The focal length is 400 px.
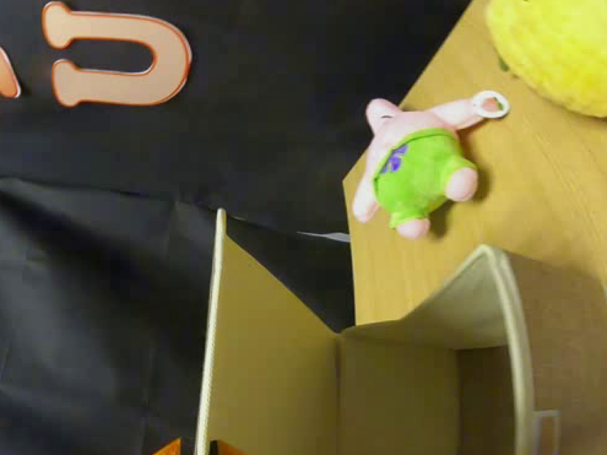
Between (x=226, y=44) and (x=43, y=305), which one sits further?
(x=43, y=305)

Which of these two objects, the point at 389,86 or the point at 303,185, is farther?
the point at 303,185

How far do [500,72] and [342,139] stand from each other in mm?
462

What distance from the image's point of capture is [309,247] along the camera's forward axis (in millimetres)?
1113

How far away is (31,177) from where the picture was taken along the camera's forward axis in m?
0.935

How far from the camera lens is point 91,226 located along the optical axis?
0.902 metres

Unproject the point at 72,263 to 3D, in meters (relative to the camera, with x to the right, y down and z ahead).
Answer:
(-0.532, 0.086, 0.822)

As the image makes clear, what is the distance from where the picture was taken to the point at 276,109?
800 millimetres

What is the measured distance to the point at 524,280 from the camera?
0.673 ft

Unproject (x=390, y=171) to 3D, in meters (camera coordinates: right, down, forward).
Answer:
(0.106, -0.078, 0.474)

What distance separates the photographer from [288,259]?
42.03 inches

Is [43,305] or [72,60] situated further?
[43,305]

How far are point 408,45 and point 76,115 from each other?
0.715m

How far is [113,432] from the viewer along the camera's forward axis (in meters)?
0.646

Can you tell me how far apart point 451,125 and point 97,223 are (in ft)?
2.736

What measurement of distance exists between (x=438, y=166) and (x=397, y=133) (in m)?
0.072

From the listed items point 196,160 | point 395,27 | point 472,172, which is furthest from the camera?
point 196,160

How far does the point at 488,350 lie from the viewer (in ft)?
1.145

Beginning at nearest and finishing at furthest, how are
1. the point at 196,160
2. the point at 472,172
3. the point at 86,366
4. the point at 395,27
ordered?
the point at 472,172 → the point at 395,27 → the point at 86,366 → the point at 196,160

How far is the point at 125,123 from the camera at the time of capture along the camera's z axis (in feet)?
2.649

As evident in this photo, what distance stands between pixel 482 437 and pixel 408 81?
0.678 m

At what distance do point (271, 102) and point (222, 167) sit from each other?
9.70 inches

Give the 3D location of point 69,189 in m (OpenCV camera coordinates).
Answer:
(-0.612, -0.134, 0.940)
